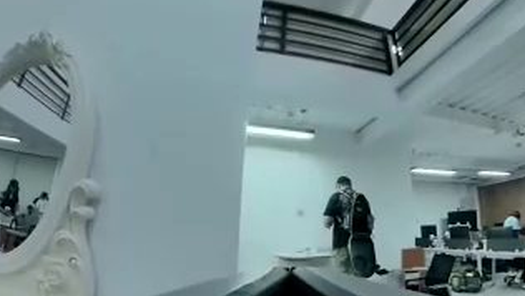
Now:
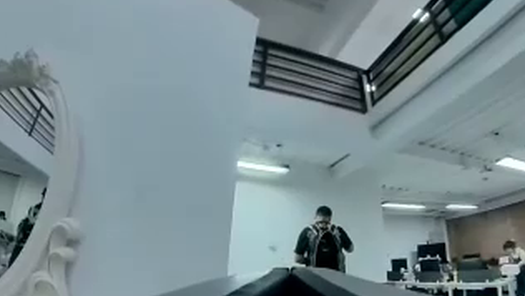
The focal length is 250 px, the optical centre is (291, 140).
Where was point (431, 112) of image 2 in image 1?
[458, 71]
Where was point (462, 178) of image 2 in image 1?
[494, 143]
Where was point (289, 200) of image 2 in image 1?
[316, 166]
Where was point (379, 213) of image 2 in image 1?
[408, 179]
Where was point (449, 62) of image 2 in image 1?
[475, 18]
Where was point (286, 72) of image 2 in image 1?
[308, 35]
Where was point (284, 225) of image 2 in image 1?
[312, 190]
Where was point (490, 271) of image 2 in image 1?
[521, 241]
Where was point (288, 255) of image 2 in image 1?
[317, 219]
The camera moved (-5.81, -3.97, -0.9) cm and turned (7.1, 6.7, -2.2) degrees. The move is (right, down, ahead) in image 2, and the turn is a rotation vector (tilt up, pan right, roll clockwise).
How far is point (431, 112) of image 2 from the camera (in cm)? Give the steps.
Same point in image 1: (458, 71)
Lens distortion: too large to triangulate
Estimated depth ~ 221.7 cm
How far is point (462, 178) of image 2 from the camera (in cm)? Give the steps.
Same point in image 1: (494, 143)
Lens distortion: too large to triangulate
Estimated depth ~ 460.7 cm
